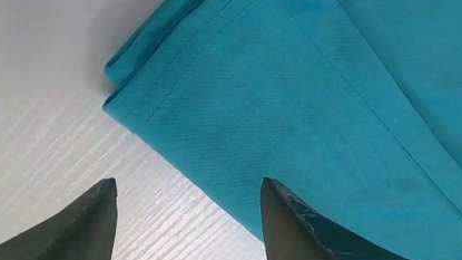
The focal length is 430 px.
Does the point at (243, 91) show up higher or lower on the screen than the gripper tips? higher
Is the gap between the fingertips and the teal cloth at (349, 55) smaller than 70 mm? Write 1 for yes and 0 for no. 0
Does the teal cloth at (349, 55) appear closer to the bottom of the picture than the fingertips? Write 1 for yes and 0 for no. 0
